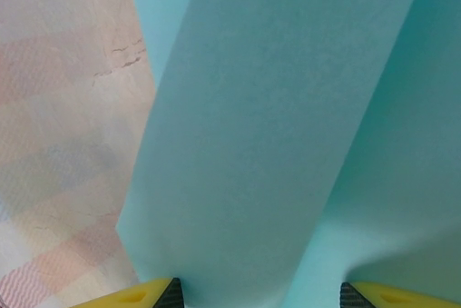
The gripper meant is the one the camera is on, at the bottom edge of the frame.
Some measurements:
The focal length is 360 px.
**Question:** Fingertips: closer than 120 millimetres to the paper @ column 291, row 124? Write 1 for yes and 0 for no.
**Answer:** 1

